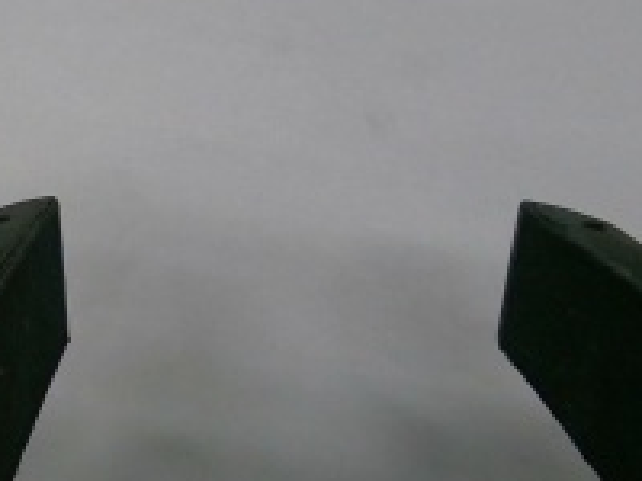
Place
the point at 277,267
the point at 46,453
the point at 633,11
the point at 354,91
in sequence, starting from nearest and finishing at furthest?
the point at 46,453
the point at 277,267
the point at 354,91
the point at 633,11

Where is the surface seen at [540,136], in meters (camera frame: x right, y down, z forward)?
(0.046, -0.022, 0.156)

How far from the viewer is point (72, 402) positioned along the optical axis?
0.12 m

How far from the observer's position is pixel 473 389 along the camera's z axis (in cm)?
12.5

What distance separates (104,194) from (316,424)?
0.203 ft

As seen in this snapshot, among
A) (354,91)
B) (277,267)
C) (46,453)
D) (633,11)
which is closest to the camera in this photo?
(46,453)

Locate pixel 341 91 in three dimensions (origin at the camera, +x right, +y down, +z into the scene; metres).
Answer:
(0.004, -0.033, 0.158)

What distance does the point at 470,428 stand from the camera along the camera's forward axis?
12.2 cm

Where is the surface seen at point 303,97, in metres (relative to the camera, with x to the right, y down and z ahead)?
(-0.004, -0.032, 0.156)

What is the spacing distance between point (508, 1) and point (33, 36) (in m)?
0.12

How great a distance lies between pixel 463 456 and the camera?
0.390ft

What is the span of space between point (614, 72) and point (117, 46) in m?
0.12

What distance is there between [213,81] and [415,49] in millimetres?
48

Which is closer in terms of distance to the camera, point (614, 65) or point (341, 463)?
point (341, 463)

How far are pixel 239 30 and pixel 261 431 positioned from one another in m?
0.10

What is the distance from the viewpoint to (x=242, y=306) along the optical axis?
128mm

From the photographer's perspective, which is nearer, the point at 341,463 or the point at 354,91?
the point at 341,463

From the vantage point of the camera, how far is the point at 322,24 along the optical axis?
16.8 cm

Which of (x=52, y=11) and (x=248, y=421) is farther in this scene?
(x=52, y=11)

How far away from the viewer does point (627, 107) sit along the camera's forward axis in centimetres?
16.3

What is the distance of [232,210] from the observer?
13.9 cm

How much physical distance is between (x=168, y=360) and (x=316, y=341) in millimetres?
26

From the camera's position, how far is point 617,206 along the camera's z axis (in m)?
0.15
